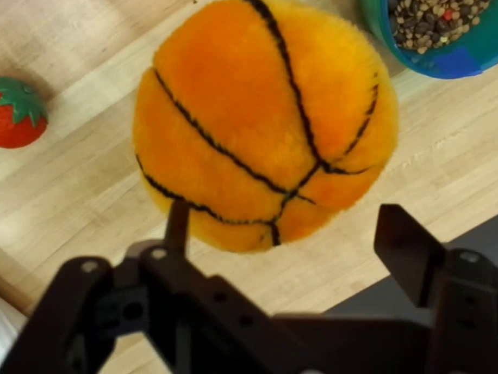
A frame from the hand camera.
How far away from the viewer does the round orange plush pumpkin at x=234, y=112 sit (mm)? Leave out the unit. 160
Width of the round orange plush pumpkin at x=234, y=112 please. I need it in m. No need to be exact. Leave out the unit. 0.12
